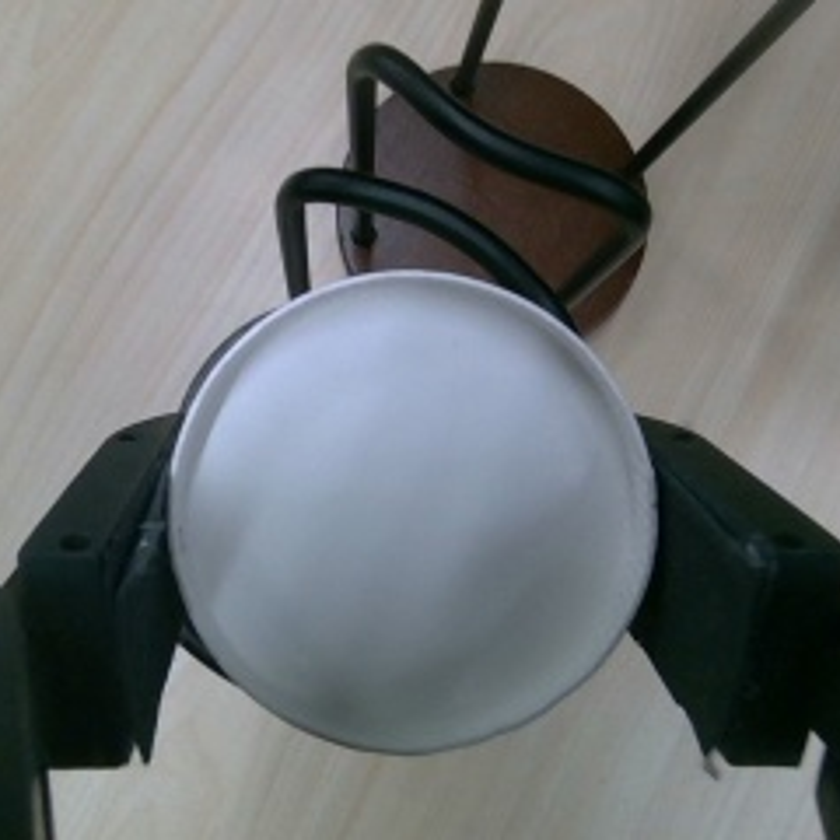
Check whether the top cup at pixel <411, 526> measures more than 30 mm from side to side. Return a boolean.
True
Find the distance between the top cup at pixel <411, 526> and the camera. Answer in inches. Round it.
Around 3 in
